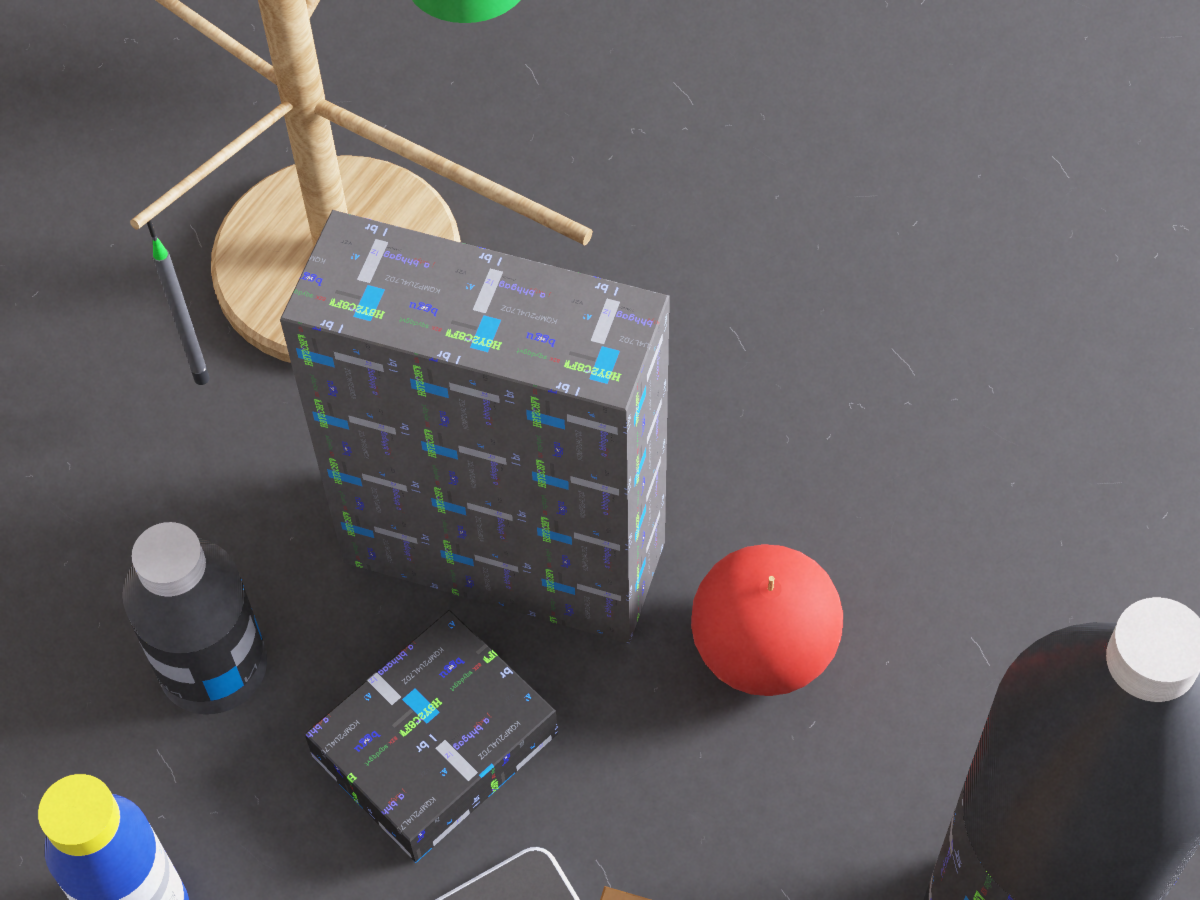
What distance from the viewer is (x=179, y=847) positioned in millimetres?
985

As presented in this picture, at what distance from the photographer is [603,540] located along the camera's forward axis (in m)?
0.95

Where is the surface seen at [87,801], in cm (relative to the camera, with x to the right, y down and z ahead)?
(-20.7, 14.2, 86.0)

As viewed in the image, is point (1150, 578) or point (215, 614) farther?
point (1150, 578)

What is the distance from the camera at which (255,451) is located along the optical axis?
3.581 feet

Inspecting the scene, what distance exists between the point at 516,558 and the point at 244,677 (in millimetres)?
141

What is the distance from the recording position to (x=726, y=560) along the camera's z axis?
99.4 cm

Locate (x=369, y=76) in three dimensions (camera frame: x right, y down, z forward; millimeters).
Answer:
(-131, -213, 1216)

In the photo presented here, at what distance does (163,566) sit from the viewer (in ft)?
3.04

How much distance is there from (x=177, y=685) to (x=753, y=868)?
280 mm

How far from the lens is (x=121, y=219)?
1.17 m

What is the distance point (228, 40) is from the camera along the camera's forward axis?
1.02 metres

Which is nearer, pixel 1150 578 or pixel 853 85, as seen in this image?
pixel 1150 578

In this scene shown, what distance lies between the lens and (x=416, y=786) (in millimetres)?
967

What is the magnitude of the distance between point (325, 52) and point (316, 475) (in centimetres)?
28.0

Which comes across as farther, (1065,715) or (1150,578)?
(1150,578)

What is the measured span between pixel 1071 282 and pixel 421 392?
0.42m
